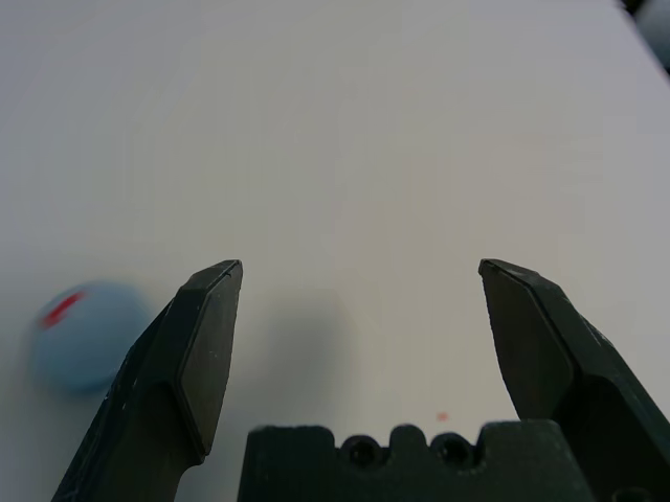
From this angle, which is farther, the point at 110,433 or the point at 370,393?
the point at 370,393

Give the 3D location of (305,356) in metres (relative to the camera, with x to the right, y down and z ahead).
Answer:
(-0.011, 0.052, 0.206)

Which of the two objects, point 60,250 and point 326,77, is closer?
point 60,250

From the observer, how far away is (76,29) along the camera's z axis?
12.65 inches

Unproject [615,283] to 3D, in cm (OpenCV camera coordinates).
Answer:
(17.0, 1.9, 24.2)

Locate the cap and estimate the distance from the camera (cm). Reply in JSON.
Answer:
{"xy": [84, 336], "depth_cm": 20.1}

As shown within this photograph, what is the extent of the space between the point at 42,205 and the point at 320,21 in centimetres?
26.3

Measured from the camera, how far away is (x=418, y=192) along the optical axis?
0.266 metres

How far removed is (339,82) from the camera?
316 mm

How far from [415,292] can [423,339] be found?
2.7cm

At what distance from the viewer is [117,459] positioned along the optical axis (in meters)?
0.066

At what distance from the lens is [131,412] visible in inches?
2.85

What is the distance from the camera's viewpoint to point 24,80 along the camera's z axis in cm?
28.7

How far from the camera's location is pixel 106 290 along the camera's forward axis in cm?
21.3

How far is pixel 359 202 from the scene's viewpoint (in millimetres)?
257

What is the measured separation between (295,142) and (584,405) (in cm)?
23.5

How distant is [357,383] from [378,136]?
6.72 inches
